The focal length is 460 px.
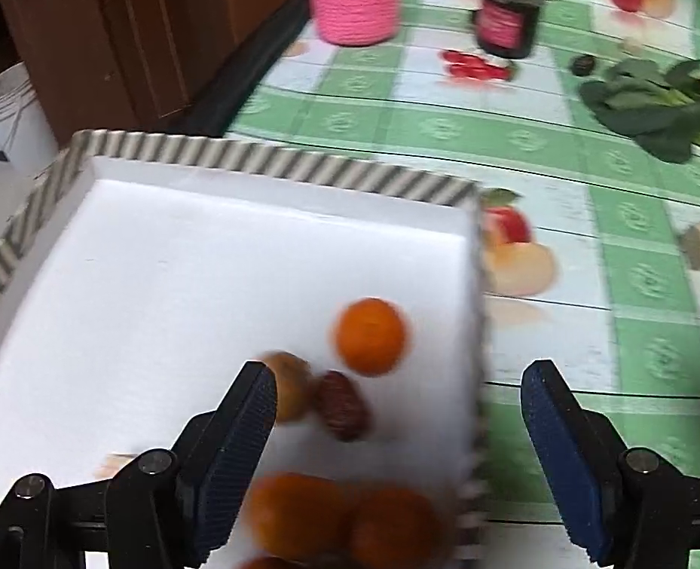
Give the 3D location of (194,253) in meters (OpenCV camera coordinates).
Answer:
(-0.078, -0.014, 0.224)

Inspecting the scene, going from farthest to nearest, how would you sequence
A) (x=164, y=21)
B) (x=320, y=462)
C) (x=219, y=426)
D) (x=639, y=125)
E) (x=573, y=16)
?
(x=164, y=21), (x=573, y=16), (x=639, y=125), (x=320, y=462), (x=219, y=426)

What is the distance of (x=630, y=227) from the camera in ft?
0.784

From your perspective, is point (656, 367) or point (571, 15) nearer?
point (656, 367)

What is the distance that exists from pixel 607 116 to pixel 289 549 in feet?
1.126

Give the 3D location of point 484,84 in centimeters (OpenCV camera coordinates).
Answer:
(10.4, -15.6, 32.9)

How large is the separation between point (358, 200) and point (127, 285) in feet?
0.405

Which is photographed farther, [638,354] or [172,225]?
[172,225]

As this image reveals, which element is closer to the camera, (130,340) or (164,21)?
(130,340)

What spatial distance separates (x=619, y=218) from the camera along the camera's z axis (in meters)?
0.243

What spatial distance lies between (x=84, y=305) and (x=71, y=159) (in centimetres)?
8.4

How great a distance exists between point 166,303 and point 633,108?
34.1 cm

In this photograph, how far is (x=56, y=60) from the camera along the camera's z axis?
3.672 ft

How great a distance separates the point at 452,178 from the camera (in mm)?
210

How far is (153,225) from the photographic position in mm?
233

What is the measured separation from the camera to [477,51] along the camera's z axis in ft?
1.190

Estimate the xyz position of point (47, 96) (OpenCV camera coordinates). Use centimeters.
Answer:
(-104.9, -60.1, 124.1)

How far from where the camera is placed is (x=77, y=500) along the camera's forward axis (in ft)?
0.240

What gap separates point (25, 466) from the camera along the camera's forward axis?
15.6 centimetres

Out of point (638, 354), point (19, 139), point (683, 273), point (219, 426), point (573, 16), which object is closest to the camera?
point (219, 426)

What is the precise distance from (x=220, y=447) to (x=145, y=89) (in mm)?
1475

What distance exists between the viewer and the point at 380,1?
335mm

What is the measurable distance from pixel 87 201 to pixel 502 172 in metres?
0.251
